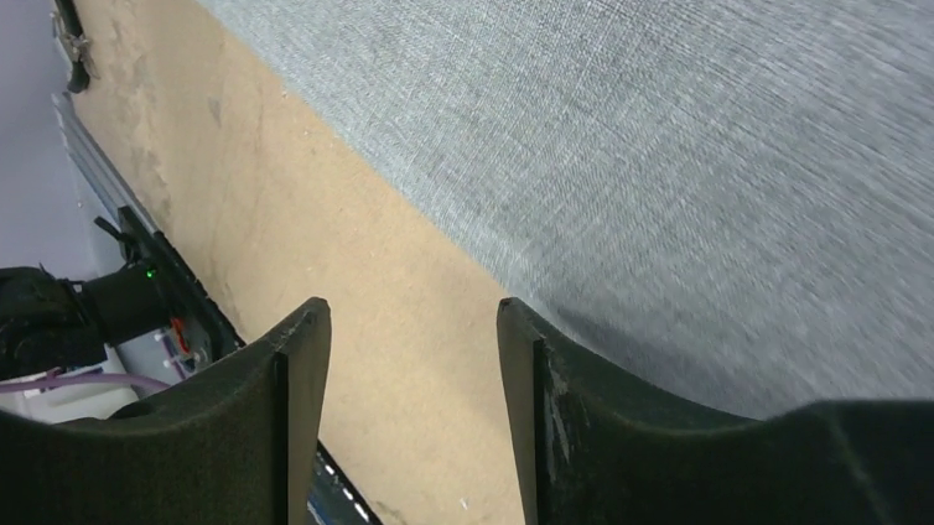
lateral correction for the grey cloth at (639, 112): Right by 2.2 inches
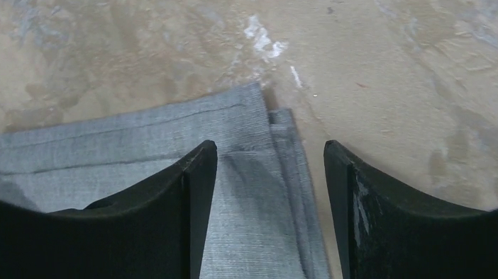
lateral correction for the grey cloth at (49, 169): Left by 6.0 inches
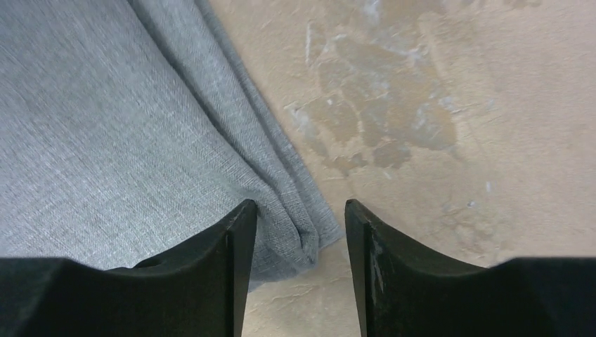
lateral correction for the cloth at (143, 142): Left by 3.2 inches
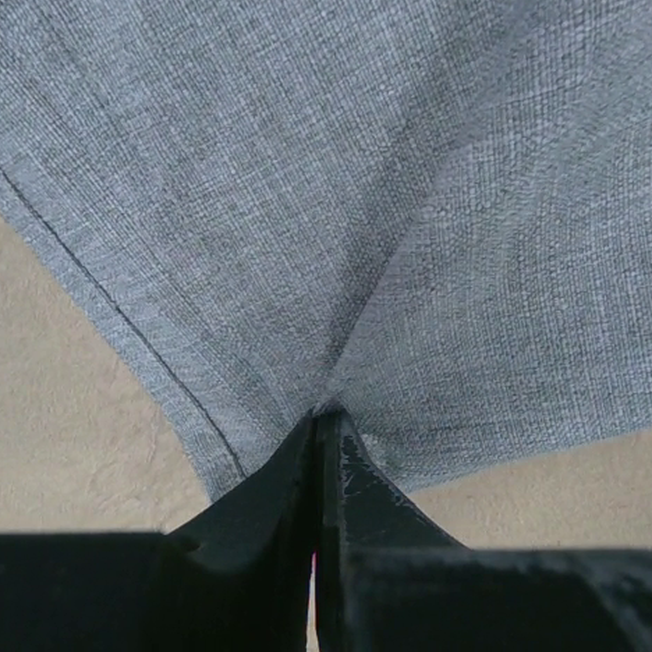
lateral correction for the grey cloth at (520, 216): Right by 1.6 inches
